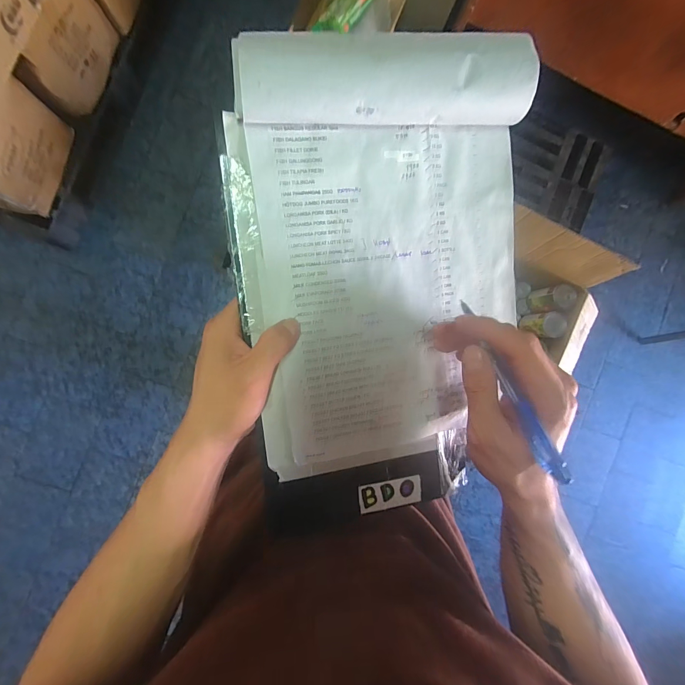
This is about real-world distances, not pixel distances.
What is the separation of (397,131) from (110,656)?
44.5 centimetres

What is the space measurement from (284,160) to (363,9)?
109.9cm

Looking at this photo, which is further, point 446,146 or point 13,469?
point 13,469

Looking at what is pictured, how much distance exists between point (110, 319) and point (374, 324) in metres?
1.356

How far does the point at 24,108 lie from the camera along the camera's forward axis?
94.1 centimetres

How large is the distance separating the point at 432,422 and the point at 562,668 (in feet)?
0.726

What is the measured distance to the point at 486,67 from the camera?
0.247m

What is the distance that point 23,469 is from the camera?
50.63 inches

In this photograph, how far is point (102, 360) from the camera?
130.3cm

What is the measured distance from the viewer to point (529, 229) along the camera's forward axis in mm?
837

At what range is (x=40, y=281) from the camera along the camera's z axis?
4.146ft

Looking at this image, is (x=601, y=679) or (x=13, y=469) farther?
(x=13, y=469)

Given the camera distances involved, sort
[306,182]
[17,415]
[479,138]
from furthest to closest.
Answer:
[17,415]
[479,138]
[306,182]

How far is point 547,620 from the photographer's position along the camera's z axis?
28.2cm

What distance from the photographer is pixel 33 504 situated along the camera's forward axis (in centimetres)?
128.8

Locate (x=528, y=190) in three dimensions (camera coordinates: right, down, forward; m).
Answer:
(0.718, -0.587, 1.325)

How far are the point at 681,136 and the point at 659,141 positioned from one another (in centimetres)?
8.1

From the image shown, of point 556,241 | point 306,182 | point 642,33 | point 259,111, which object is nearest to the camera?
point 259,111

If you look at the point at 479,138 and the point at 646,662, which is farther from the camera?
the point at 646,662

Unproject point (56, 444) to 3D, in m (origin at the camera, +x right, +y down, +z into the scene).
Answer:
(-1.078, 0.384, 1.292)

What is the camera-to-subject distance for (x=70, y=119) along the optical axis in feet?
3.643

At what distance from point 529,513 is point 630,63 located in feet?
4.905

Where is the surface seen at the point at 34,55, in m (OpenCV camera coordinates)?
(-0.819, -0.763, 0.912)
